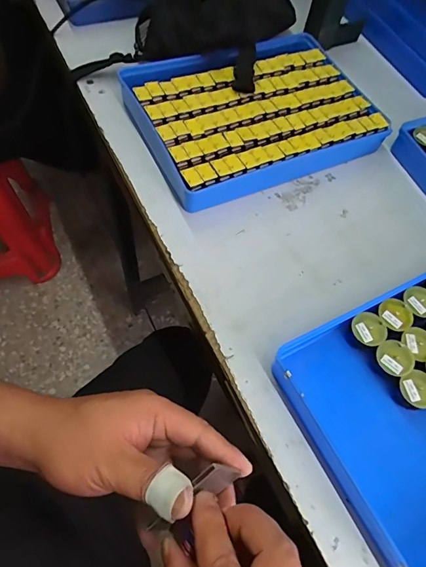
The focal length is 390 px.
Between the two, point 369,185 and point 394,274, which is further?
point 369,185

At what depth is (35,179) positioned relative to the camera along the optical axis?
1317mm

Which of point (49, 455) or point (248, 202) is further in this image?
point (248, 202)

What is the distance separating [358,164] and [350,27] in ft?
0.941

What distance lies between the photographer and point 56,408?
272mm

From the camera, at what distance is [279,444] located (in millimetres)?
363

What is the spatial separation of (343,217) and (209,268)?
197mm

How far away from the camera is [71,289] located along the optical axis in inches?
48.44

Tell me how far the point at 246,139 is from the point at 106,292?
2.772 ft

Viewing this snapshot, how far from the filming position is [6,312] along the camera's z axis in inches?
46.87

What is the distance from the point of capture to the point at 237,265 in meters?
0.452

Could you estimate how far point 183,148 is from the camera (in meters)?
0.465

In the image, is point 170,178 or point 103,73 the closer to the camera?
point 170,178

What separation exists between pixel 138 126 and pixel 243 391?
1.234 ft

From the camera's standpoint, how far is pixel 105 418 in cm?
25.9

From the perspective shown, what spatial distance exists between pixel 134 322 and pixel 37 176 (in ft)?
1.969

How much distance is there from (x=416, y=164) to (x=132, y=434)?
0.506 m

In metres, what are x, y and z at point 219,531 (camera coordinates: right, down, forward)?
(0.004, 0.143, 0.225)

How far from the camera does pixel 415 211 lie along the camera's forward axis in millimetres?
520

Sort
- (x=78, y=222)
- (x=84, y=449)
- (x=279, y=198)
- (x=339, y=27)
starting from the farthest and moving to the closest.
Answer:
(x=78, y=222), (x=339, y=27), (x=279, y=198), (x=84, y=449)

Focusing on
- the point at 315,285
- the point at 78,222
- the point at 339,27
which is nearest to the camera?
the point at 315,285

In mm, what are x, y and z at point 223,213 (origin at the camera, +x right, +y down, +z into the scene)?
(13, -87, 484)

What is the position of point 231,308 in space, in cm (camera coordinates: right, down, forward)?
(2.0, 2.7, 42.5)
